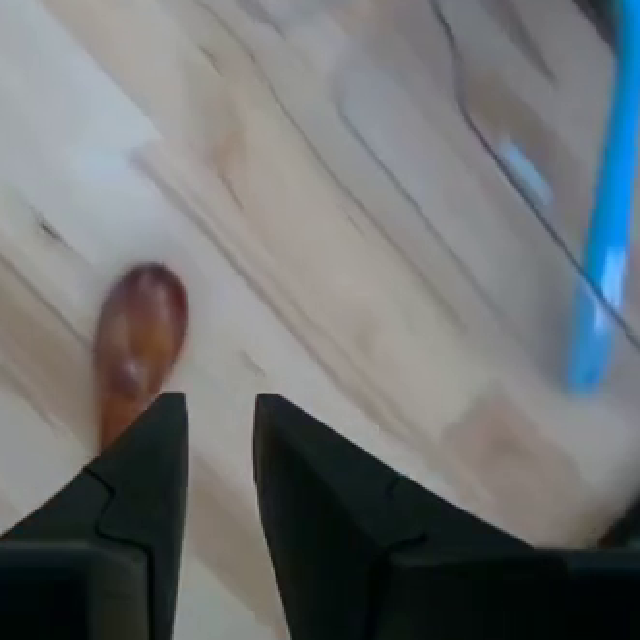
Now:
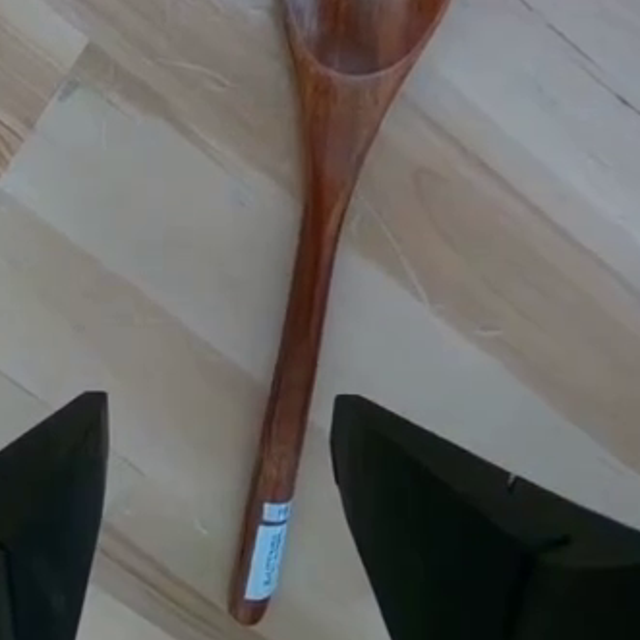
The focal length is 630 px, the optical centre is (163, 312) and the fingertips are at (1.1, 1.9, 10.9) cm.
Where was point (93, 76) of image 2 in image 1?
out of view
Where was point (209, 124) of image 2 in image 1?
[52, 407]
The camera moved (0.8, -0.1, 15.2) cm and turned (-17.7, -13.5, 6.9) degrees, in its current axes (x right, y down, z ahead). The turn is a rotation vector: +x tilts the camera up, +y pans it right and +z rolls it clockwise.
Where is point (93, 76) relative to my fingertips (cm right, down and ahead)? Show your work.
Same point in image 1: out of view, so can't triangulate
Depth by eye ≈ 15.4 cm
Right of the camera = (x - centre x) · depth / focal length = (93 - 163) · 15.4 / 630 = -1.7 cm
Down from the camera = (y - centre y) · depth / focal length = (76 - 312) · 15.4 / 630 = -5.8 cm
From the fingertips = (right, down, depth) - fingertips = (-1.7, -5.8, 15.4) - (1.1, 1.9, 10.9) = (-2.8, -7.7, 4.5) cm
Between the fingers? no
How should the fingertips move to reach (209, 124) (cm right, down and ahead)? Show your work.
Same point in image 1: (52, 407)
Lens distortion: small
Corrected for the turn = (52, 407) rotated by (17.7, 13.5, -6.9) degrees = (203, 214)
Parallax in y = 214 - 124 = 90 px
Pixels from centre = 214 - 312 = -98 px
Depth = (focal length · move down - pixels from centre · move ahead) / parallax = (630 · (-0.1) - (-98) · 15.2) / 90 = (-63 - (-1489.6)) / 90 = 1426.6 / 90 = 15.9 cm
Right of the camera = (x - centre x) · depth / focal length = (209 - 163) · 15.9 / 630 = 1.2 cm
Down from the camera = (y - centre y) · depth / focal length = (124 - 312) · 15.9 / 630 = -4.7 cm
From the fingertips = (right, down, depth) - fingertips = (1.2, -4.7, 15.9) - (1.1, 1.9, 10.9) = (0.1, -6.6, 5.0) cm
Between the fingers? no
